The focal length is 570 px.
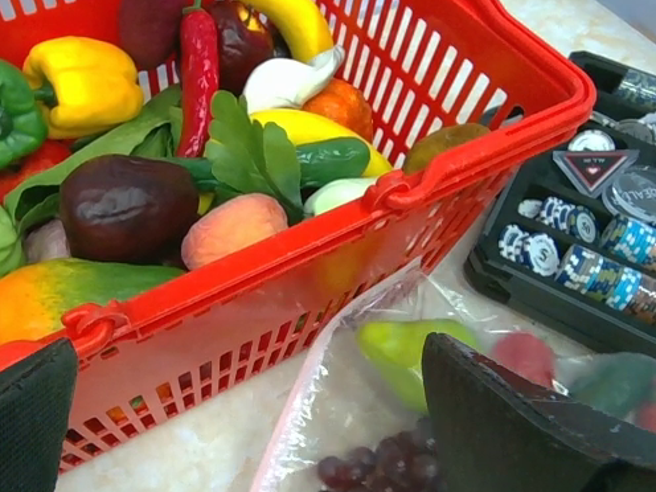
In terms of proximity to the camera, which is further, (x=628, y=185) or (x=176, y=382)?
(x=628, y=185)

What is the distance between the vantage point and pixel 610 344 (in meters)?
0.50

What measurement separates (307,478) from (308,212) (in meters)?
0.20

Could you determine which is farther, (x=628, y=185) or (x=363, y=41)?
(x=628, y=185)

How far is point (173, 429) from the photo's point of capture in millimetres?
431

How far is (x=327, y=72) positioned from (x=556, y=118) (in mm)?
167

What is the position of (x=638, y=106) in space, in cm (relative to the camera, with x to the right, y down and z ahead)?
(31.5, -14.2, 63.7)

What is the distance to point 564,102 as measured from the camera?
0.34 m

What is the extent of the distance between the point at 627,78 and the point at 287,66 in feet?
1.32

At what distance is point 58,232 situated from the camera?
35.9 cm

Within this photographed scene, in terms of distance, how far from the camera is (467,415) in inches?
4.76

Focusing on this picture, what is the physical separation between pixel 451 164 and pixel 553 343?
298 mm

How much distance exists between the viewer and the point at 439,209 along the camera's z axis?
1.189 feet

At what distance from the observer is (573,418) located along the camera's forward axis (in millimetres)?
96

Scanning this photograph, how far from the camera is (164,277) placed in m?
0.30

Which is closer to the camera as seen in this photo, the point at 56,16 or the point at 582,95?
the point at 582,95

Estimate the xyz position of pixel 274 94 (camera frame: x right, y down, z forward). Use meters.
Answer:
(-0.041, -0.111, 0.426)

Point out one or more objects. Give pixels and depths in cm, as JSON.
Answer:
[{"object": "zipper", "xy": [290, 425], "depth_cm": 39.5}, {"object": "grapes", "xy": [377, 487], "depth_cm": 38.9}]
